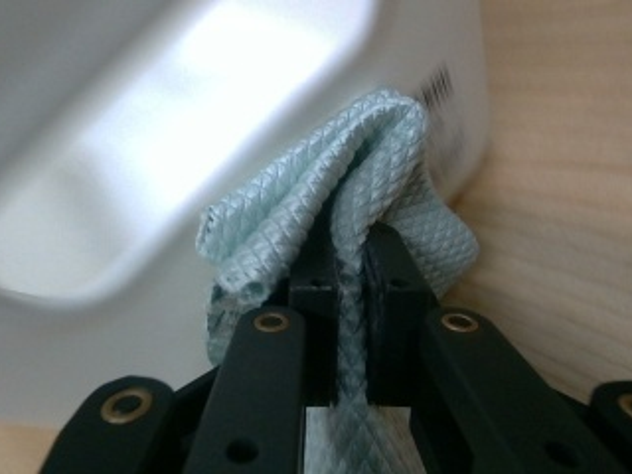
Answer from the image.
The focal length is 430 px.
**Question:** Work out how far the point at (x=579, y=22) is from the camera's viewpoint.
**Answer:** 174 mm

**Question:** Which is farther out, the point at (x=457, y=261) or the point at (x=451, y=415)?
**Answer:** The point at (x=457, y=261)

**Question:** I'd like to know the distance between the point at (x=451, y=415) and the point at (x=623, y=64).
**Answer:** 155 mm

